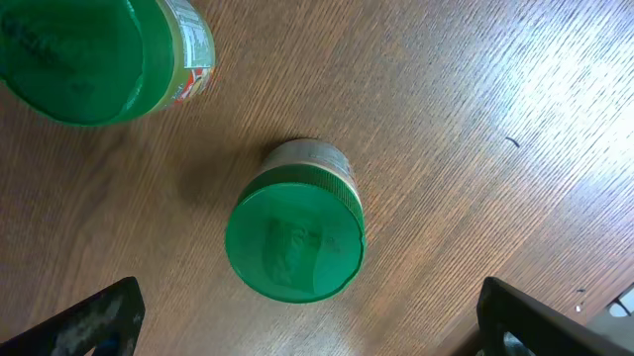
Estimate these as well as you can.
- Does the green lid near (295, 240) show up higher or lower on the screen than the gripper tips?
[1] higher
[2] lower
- [1]
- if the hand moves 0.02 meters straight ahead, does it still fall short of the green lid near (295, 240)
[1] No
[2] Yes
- [2]
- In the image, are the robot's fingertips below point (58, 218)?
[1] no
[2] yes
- [2]
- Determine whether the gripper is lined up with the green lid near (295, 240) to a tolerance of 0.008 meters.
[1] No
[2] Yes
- [1]
